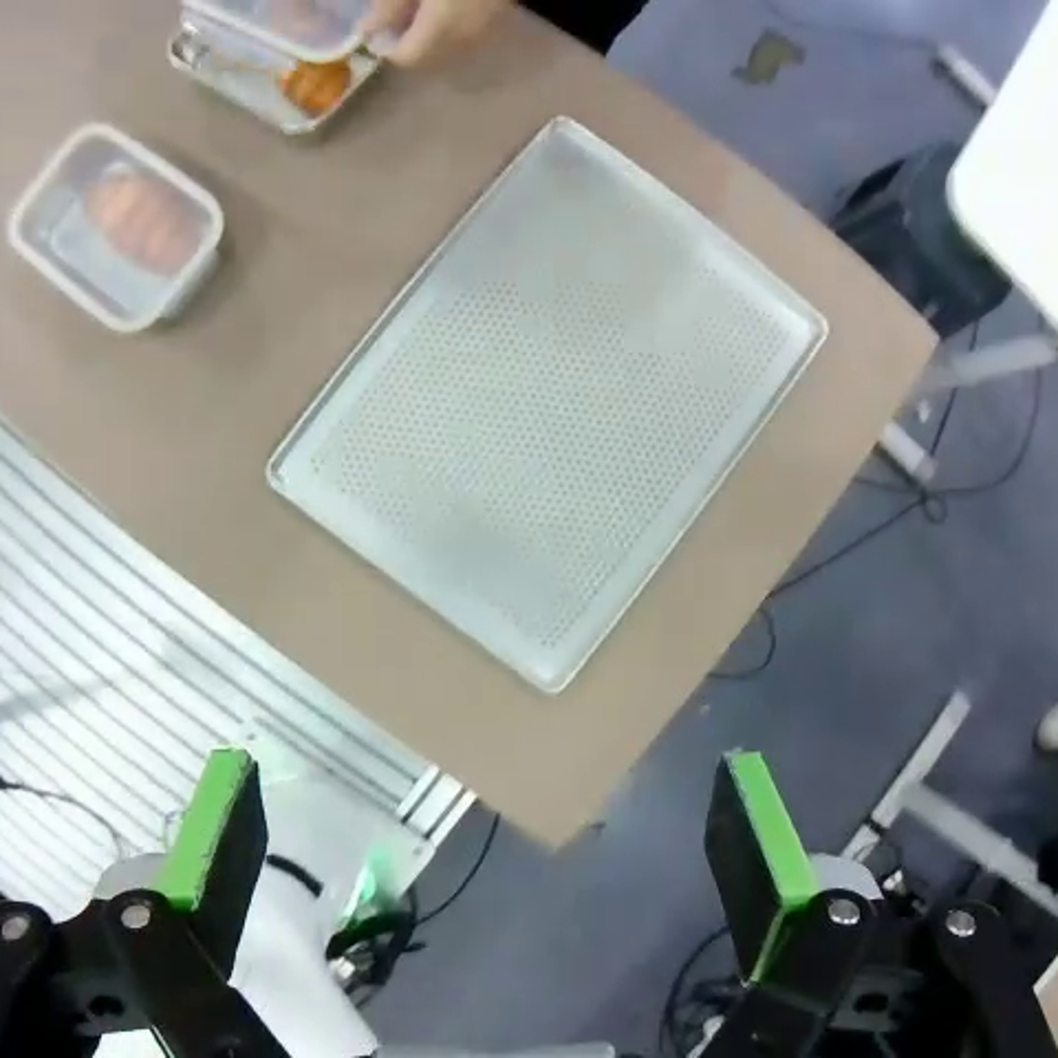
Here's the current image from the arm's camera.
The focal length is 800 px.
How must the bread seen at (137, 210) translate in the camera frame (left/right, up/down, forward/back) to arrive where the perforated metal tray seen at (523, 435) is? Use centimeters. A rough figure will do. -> 32 centimeters to the right, then 19 centimeters down, then 6 centimeters forward.
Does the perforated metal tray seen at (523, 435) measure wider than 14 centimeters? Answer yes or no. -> Yes.
